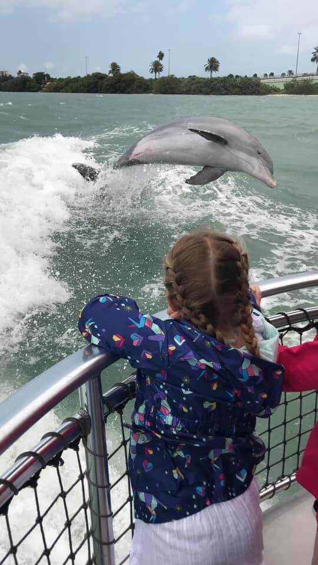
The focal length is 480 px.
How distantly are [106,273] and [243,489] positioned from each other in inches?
230

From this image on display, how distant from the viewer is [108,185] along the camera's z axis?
8.92 meters

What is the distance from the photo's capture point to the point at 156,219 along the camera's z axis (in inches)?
357

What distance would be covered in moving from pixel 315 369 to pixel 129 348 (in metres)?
0.47

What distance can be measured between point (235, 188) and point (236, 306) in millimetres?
10731

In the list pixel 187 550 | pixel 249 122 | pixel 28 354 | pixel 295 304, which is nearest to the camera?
pixel 187 550

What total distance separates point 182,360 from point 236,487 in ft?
1.12

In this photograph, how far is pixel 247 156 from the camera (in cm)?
616

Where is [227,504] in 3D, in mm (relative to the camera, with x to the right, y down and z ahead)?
(155, 502, 1091)

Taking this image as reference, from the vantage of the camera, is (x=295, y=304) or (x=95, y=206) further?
(x=95, y=206)

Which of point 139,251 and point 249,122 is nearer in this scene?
point 139,251

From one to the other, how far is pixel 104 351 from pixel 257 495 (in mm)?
519

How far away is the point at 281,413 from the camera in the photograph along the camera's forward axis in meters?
3.96

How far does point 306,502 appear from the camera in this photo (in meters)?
1.85

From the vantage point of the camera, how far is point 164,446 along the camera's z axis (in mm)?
1098

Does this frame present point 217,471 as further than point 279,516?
No

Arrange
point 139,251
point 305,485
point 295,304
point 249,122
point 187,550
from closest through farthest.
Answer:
1. point 187,550
2. point 305,485
3. point 295,304
4. point 139,251
5. point 249,122

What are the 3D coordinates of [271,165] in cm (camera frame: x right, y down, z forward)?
(147, -154, 633)

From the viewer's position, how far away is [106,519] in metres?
1.23

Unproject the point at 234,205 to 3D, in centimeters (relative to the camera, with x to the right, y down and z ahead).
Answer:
(161, -165, 1032)

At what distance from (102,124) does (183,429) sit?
66.8 ft

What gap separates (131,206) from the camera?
377 inches

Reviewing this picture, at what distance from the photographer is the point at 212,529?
3.47 feet
